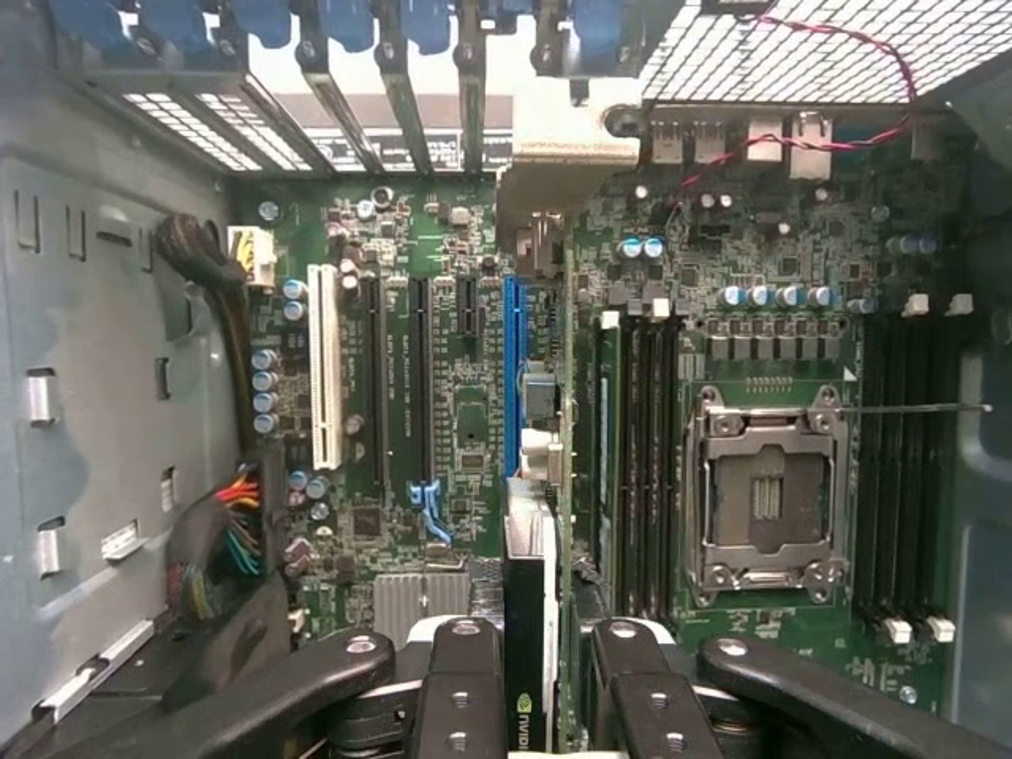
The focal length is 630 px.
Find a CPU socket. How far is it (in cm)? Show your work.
Location: (764, 481)
Edges: (766, 408), (766, 589)
Apparent size = 589 - 408 = 181 px
Physical size ≈ 8.3 cm
Depth = focal length × physical size / apparent size = 630 × 8.3 / 181 = 28.9 cm
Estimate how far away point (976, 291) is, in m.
0.27
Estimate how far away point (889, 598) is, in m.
0.29
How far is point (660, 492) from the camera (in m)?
0.28
